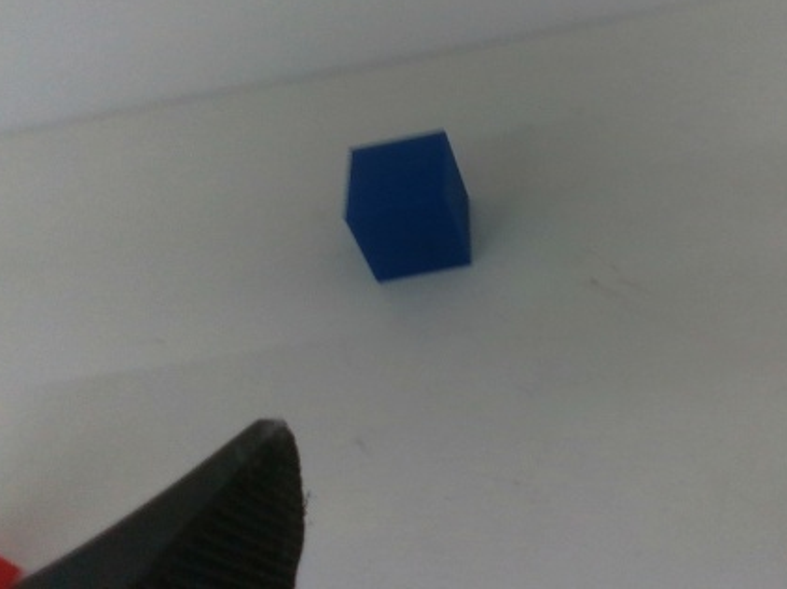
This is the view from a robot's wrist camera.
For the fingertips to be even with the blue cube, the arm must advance 28 cm.
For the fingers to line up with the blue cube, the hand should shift 6 cm left.
